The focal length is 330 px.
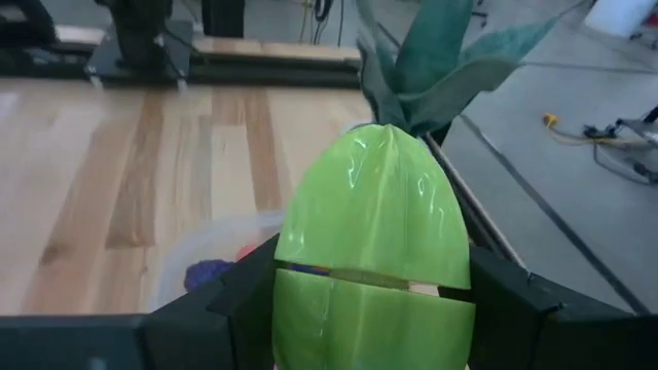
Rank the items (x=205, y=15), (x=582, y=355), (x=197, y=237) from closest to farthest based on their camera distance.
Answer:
(x=582, y=355)
(x=197, y=237)
(x=205, y=15)

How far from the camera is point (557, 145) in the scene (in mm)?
2395

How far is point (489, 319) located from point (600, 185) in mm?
2670

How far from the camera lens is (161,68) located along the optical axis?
18.23 inches

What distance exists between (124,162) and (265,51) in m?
0.327

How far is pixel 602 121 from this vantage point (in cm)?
281.7

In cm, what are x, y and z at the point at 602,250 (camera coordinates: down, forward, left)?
(32.4, 171.5, -141.2)

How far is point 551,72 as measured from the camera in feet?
11.423

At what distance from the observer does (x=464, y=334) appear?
75 millimetres

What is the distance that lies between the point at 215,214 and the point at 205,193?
30 mm

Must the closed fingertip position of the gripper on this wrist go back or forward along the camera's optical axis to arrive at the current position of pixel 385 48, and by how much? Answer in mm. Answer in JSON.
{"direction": "forward", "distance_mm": 137}

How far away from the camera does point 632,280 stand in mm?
1607

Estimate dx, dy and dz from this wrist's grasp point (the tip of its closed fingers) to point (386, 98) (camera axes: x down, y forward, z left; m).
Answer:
(-0.090, 0.159, -0.034)

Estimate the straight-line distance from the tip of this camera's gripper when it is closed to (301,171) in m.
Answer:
0.294

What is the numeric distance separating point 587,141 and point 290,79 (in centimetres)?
285.5

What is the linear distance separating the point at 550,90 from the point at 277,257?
148.94 inches

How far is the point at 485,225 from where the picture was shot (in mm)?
361

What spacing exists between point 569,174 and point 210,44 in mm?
2380

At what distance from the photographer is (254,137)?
1.399 feet

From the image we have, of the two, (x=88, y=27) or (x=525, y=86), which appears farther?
(x=525, y=86)

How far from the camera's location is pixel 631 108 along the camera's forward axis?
3109 millimetres

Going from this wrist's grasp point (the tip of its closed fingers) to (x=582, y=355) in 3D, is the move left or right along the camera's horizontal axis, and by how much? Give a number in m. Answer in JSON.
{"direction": "right", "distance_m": 0.028}

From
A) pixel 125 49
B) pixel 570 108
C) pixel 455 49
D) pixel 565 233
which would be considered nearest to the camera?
pixel 455 49

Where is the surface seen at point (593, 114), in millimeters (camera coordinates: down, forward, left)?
(-641, 2890, -2298)

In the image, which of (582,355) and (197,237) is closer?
(582,355)

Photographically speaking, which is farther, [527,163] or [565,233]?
[527,163]

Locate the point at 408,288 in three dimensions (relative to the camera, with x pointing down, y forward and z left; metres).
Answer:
(0.022, 0.074, -0.017)
